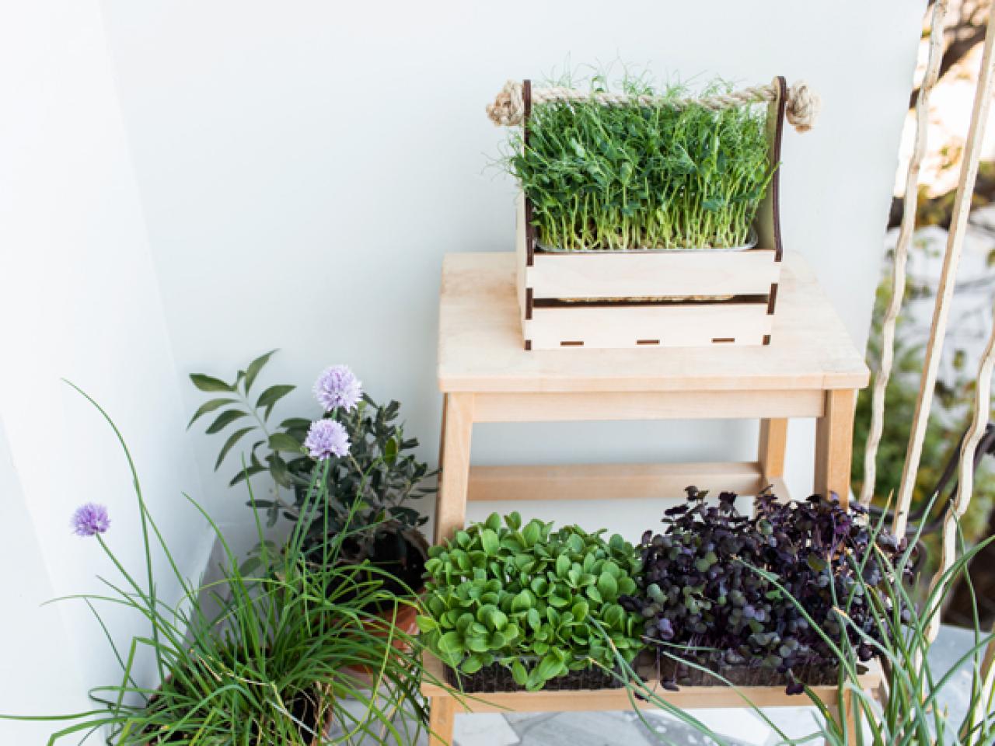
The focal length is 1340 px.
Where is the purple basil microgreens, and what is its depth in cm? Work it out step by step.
Position in the image: (749, 603)
Opposite edges: (622, 599), (892, 573)
Size in the image = √((892 − 622)² + (599 − 573)²) = 271 px
Actual size ≈ 22.9 cm
Depth = focal length × actual size ÷ size in the image = 1340 × 22.9 ÷ 271 = 113.2 cm
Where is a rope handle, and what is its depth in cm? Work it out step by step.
Position in the image: (794, 105)
Opposite edges: (490, 105), (821, 102)
Size in the image = √((821 − 490)² + (105 − 102)²) = 331 px
Actual size ≈ 27.6 cm
Depth = focal length × actual size ÷ size in the image = 1340 × 27.6 ÷ 331 = 111.7 cm
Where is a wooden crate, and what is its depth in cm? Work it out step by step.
Position in the image: (647, 277)
Opposite edges: (521, 312), (780, 256)
Size in the image = √((780 − 521)² + (312 − 256)²) = 265 px
Actual size ≈ 22.5 cm
Depth = focal length × actual size ÷ size in the image = 1340 × 22.5 ÷ 265 = 113.8 cm
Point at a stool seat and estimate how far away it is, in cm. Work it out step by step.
Position in the image: (659, 368)
Opposite edges: (441, 332), (862, 356)
Size in the image = √((862 − 441)² + (356 − 332)²) = 422 px
Actual size ≈ 36.2 cm
Depth = focal length × actual size ÷ size in the image = 1340 × 36.2 ÷ 422 = 114.9 cm
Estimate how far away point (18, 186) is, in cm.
107.2
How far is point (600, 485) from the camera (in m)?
1.421
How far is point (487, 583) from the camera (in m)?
1.165
